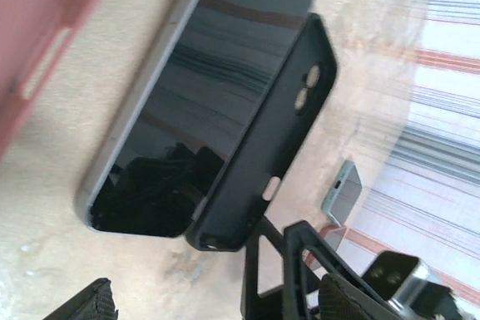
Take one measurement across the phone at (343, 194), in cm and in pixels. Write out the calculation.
Actual size ≈ 7.5 cm
Endpoints: (331, 218), (356, 170)
Size in the image = √((356 - 331)² + (218 - 170)²) = 54 px
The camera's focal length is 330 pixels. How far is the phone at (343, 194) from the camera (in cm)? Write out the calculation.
Depth = focal length · actual size / size in the image = 330 · 7.5 / 54 = 45.8 cm
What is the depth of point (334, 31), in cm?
22.5
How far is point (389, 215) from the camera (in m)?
0.74
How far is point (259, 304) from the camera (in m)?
0.24
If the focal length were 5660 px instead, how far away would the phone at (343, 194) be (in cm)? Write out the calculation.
Depth = focal length · actual size / size in the image = 5660 · 7.5 / 54 = 786.1 cm
